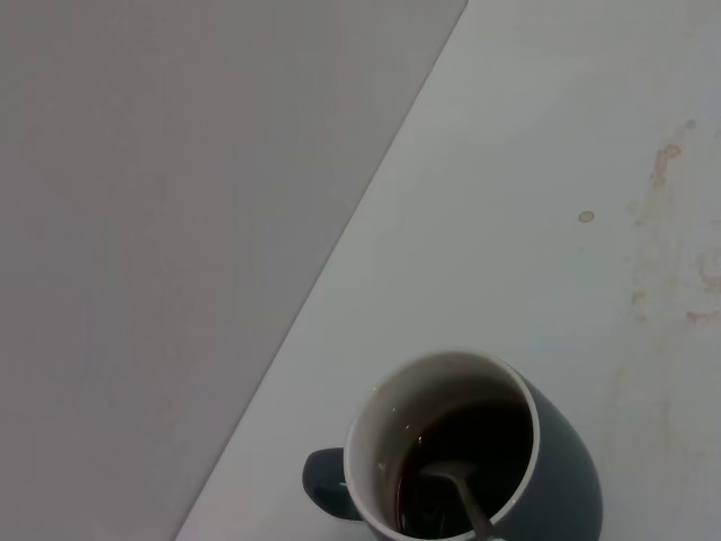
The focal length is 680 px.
The spot at 619,380 — depth?
34.3 cm
How far off is the spot at 148,294 from whoever took this picture?
37.8 cm
From where this photo was taken, how far away is the spot at 232,424?
44.3 cm
How far off is the spot at 464,486 from the spot at 423,216?
21.5 cm
nearer the camera? the spot at 423,216 or the spot at 464,486
the spot at 464,486
What's the distance from my viewpoint to the spot at 706,87?
42.3 cm
please estimate depth for the spot at 486,163
47.5 cm
Using depth, how far is the spot at 232,424 from the spot at 619,380?
23.6 cm
